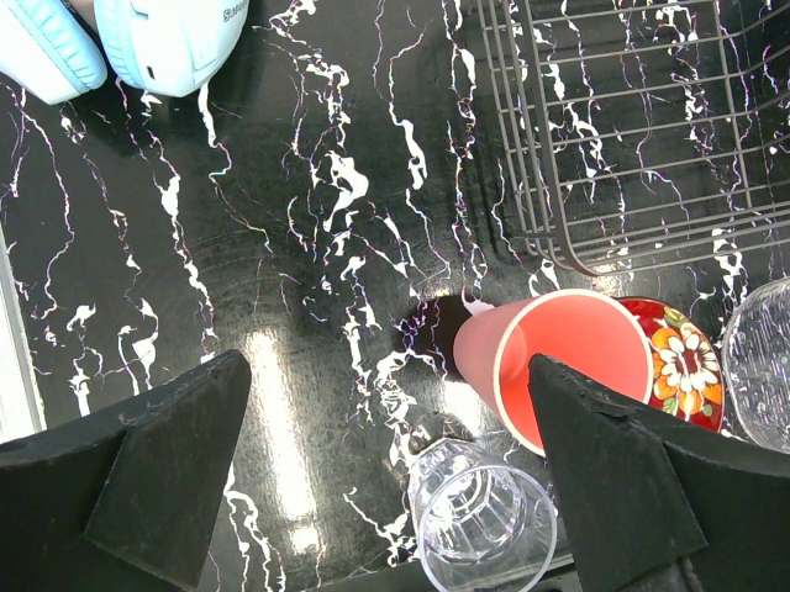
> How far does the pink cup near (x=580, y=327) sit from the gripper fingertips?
Close to 0.17 m.
